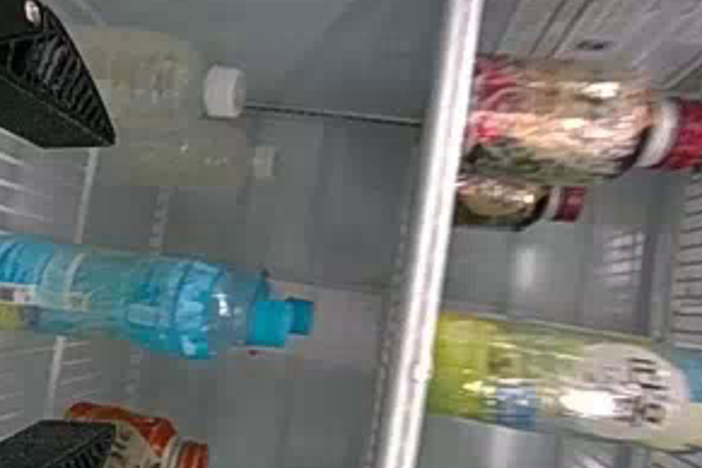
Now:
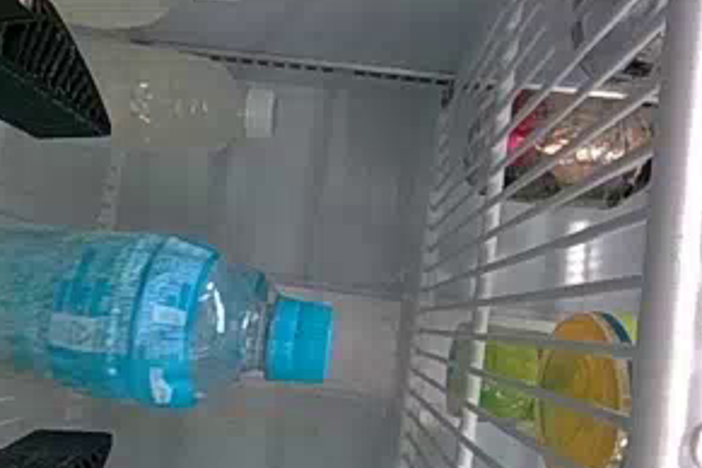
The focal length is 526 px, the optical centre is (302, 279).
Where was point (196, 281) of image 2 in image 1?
[209, 287]
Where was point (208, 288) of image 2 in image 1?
[217, 291]
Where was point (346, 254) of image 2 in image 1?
[340, 258]
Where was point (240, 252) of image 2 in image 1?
[258, 255]
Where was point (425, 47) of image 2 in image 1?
[396, 103]
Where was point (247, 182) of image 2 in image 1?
[264, 201]
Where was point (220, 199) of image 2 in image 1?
[244, 214]
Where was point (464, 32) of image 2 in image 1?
[421, 95]
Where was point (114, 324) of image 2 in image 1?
[163, 310]
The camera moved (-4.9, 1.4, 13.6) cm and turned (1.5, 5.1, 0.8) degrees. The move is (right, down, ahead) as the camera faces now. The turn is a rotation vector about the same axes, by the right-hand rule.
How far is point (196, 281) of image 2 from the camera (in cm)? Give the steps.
Match in image 1: (209, 287)
Lens distortion: small
With the camera's turn undone = (209, 287) rotated by (-1.5, -5.1, -0.8) degrees = (160, 303)
Shift in x = 160 - 196 = -36 px
Pixels from centre = 160 - 302 = -142 px
Depth = (focal length · move right - pixels from centre · move ahead) / shift = (526 · (-4.9) - (-142) · 13.6) / (-36) = (-2577.4 - (-1931.2)) / (-36) = -646.2 / (-36) = 18.0 cm
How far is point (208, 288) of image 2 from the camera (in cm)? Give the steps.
Match in image 1: (217, 291)
Lens distortion: small
With the camera's turn undone = (217, 291) rotated by (-1.5, -5.1, -0.8) degrees = (168, 307)
Shift in x = 168 - 208 = -40 px
Pixels from centre = 168 - 302 = -134 px
Depth = (focal length · move right - pixels from centre · move ahead) / shift = (526 · (-4.9) - (-134) · 13.6) / (-40) = (-2577.4 - (-1822.4)) / (-40) = -755 / (-40) = 18.9 cm
